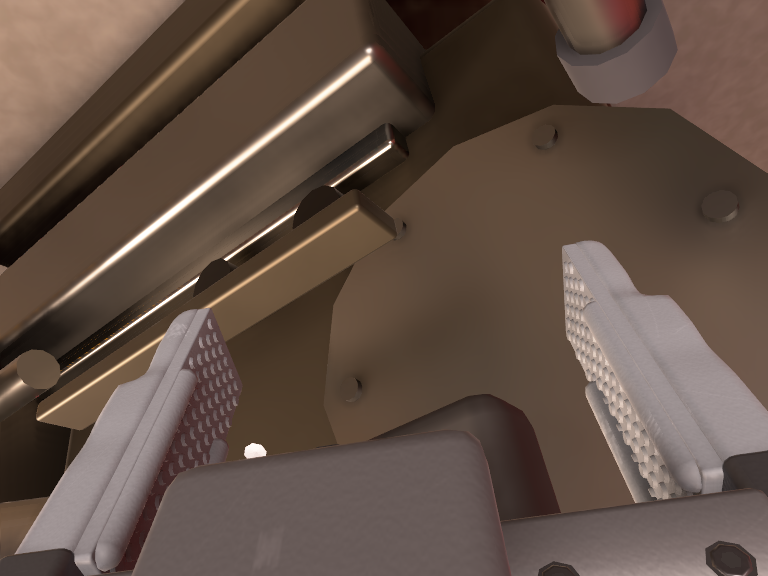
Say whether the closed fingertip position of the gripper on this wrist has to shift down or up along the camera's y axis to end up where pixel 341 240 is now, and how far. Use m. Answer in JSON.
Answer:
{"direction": "up", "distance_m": 0.050}

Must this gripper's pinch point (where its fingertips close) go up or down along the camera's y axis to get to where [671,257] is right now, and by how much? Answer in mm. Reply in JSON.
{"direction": "up", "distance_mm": 32}

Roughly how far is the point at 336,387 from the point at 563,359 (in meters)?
0.24

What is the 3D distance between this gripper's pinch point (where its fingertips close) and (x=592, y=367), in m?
0.05

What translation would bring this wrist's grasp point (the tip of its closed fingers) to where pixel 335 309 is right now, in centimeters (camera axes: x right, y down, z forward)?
(-5.6, 1.5, 48.9)

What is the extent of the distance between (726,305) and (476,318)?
0.20 meters

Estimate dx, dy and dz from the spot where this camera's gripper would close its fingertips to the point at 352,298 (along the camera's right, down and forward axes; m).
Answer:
(-0.037, 0.003, 0.479)

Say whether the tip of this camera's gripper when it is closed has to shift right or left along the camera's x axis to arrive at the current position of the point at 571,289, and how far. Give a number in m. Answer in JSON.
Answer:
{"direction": "right", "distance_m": 0.045}

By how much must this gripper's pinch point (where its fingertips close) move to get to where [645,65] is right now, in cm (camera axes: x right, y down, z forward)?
(16.7, -15.2, 21.6)

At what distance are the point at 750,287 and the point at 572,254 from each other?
1.092ft

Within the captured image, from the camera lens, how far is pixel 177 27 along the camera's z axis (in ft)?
3.46

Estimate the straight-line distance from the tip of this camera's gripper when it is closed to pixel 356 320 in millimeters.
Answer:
464

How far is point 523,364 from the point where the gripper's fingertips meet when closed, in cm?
34.8

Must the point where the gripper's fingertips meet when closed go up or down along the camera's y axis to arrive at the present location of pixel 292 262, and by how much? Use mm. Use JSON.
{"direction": "up", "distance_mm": 32}

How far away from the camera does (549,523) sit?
6.9 centimetres

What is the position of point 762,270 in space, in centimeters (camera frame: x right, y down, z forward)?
(26.2, -1.2, 40.1)

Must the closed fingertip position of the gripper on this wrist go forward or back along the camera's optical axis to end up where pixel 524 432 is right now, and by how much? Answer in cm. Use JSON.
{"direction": "forward", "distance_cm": 4.8}

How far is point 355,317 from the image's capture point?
0.62 metres

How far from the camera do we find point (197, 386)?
0.14 metres

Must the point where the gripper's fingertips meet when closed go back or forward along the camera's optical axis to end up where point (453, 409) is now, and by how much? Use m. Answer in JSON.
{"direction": "forward", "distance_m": 0.050}
